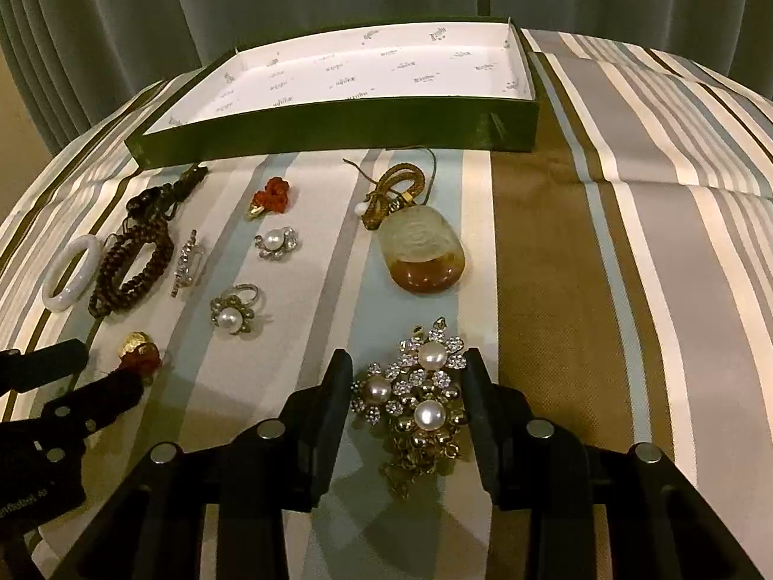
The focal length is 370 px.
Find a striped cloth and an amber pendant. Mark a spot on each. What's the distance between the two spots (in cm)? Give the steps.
Striped cloth: pixel (673, 273), depth ≈ 13.9 cm
Amber pendant: pixel (422, 249), depth ≈ 15.2 cm
Difference in the image plane ≈ 11.9 cm
Depth difference = 15.2 − 13.9 = 1.3 cm
Distance = √(difference in the image plane² + depth difference²) = √(11.9² + 1.3²) = 12.0 cm
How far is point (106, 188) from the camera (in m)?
0.254
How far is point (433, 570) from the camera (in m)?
0.085
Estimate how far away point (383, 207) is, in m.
0.176
